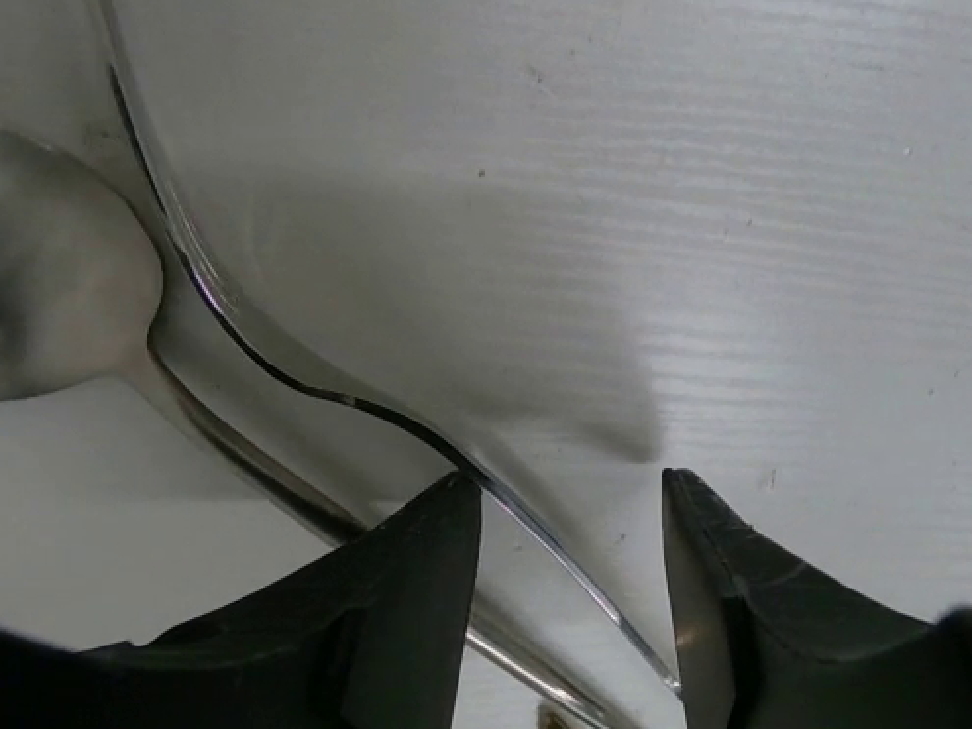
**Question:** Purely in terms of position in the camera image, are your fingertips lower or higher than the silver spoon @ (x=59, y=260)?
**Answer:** lower

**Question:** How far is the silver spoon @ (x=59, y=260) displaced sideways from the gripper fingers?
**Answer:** left 6.4 cm

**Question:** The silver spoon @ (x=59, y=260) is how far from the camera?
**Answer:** about 9.9 cm

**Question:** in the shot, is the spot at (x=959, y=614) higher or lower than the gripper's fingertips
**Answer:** lower

